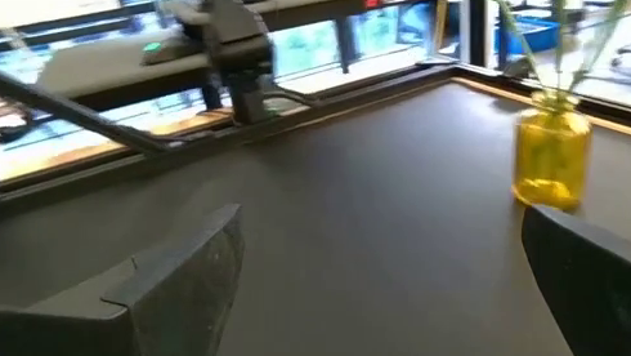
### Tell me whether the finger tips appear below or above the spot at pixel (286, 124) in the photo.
Below.

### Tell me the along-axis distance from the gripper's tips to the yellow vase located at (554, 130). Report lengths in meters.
~0.240 m.

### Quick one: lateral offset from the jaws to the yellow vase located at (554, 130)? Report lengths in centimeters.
Right 15.6 cm.

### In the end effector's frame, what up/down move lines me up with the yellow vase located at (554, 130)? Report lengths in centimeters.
Down 5.2 cm.

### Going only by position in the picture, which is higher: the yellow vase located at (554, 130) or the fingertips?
The yellow vase located at (554, 130).

